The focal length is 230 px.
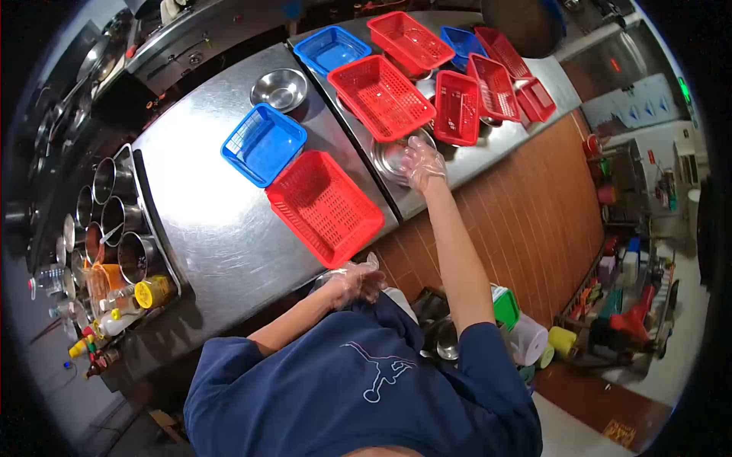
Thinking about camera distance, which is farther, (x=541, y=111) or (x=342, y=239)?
(x=541, y=111)

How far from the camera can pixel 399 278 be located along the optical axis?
1.51 m

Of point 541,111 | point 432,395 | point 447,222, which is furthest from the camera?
point 541,111

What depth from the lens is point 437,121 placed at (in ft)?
1.95

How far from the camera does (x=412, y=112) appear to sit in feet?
1.93

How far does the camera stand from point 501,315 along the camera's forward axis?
116.3 centimetres

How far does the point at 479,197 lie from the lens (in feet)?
5.60

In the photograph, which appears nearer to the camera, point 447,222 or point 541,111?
point 447,222

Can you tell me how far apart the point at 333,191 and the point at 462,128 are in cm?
48.3

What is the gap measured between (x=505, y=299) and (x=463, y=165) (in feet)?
3.39

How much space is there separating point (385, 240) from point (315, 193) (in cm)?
92.2

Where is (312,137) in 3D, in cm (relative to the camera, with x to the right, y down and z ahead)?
(-14.8, -29.0, 65.4)

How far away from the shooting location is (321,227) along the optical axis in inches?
24.70

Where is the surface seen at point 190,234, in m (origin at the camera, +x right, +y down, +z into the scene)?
(-0.514, 0.005, 0.562)

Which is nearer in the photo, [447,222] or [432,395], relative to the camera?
[432,395]

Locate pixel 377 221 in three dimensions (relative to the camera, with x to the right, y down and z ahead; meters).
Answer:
(0.040, -0.029, 0.575)

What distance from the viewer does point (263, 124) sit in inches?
21.63

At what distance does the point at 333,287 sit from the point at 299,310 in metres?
0.08

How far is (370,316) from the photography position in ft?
1.56

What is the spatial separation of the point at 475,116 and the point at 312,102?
513mm

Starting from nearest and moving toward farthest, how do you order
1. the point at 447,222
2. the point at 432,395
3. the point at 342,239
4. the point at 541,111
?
the point at 432,395, the point at 447,222, the point at 342,239, the point at 541,111

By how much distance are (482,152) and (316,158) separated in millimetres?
565

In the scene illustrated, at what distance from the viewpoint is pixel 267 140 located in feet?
1.85
